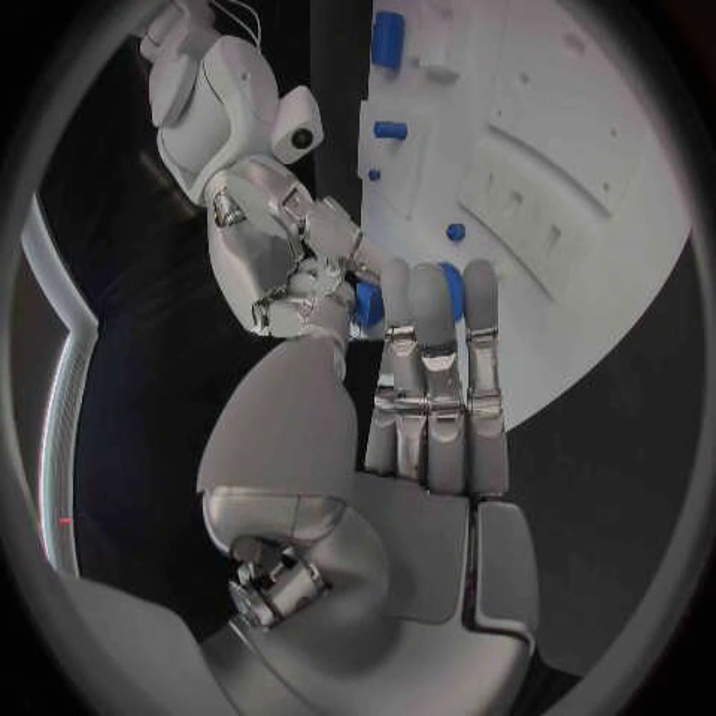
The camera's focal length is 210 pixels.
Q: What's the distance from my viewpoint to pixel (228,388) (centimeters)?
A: 60.2
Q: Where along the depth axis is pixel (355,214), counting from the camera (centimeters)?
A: 38.0
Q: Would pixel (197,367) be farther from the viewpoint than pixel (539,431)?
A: Yes
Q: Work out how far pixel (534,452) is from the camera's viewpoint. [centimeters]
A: 15.7
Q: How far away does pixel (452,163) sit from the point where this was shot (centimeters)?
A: 14.6
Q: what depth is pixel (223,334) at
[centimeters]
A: 68.5
